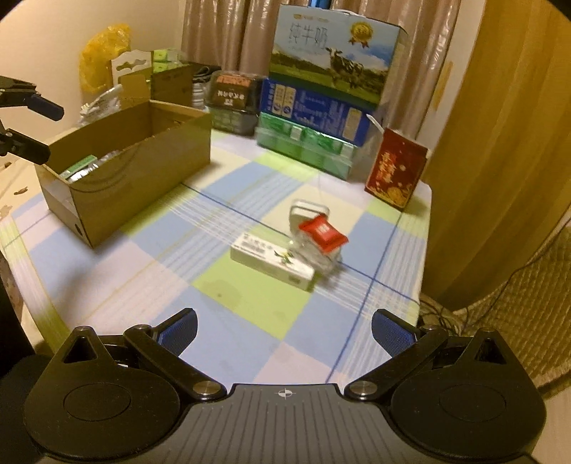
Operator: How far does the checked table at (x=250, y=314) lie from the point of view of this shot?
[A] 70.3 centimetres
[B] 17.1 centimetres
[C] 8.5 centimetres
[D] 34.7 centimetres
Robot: D
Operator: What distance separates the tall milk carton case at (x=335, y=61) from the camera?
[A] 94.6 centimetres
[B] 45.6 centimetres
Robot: B
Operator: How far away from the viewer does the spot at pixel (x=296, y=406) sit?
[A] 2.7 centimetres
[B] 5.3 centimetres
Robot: B
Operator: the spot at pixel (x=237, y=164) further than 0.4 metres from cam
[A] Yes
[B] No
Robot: A
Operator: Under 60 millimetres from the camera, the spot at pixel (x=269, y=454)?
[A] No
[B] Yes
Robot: B
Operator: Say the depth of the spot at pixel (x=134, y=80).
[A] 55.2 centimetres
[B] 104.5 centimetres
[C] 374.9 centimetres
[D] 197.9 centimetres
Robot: B
